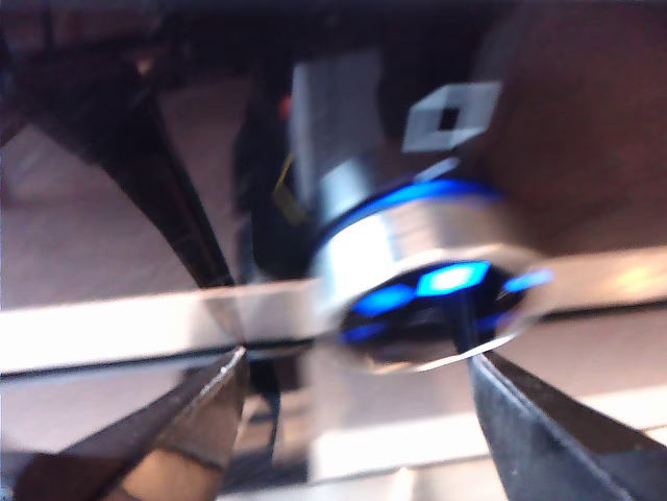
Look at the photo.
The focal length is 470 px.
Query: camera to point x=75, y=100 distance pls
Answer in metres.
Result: 0.072 metres
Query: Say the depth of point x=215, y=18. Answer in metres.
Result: 0.066 metres
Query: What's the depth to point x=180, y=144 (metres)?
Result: 0.081 metres
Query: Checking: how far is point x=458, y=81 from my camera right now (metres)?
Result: 0.080 metres
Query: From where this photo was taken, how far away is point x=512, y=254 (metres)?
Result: 0.095 metres
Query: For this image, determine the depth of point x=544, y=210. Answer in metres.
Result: 0.111 metres
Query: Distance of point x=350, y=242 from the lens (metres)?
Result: 0.097 metres
